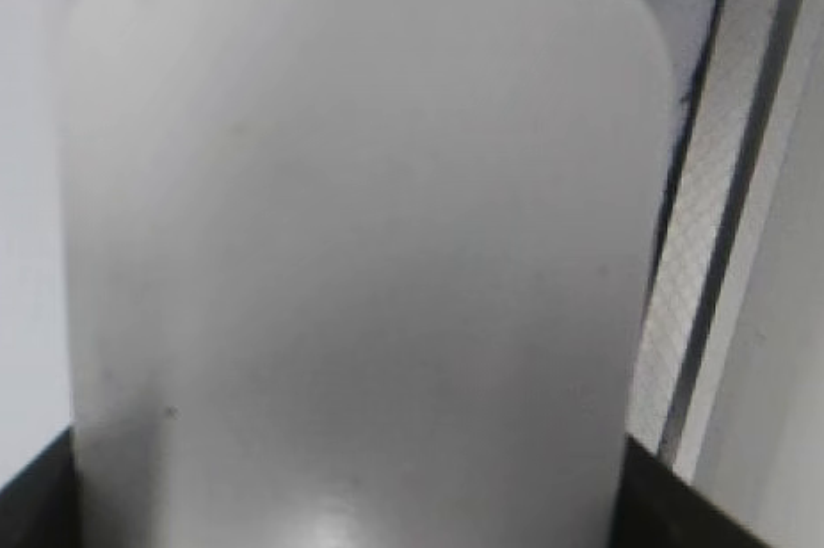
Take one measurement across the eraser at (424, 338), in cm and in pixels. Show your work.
Actual span ≈ 6.0 cm
Edge pixels: (70, 338), (636, 338)
Span in pixels = 636 - 70 = 566 px
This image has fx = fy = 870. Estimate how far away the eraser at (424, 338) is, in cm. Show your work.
Depth = focal length × actual span / span in pixels = 870 × 6.0 / 566 = 9.2 cm
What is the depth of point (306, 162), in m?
0.09
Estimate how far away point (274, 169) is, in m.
0.09
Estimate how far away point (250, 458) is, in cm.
9.5
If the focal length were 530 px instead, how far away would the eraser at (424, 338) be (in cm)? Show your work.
Depth = focal length × actual span / span in pixels = 530 × 6.0 / 566 = 5.6 cm
